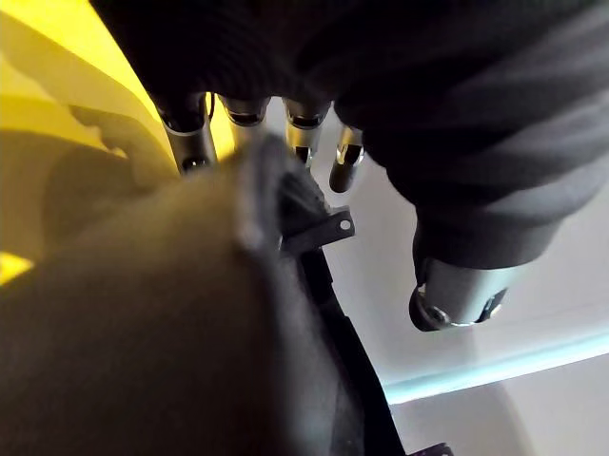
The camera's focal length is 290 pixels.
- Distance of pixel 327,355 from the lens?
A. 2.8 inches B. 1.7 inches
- A
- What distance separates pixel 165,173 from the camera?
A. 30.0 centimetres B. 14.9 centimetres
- B
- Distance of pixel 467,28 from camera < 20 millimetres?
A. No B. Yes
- A
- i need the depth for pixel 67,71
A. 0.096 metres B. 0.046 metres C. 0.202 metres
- A
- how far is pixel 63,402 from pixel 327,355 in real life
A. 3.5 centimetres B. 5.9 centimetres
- B
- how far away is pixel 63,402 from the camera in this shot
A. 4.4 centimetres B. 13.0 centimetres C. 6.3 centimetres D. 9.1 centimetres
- C
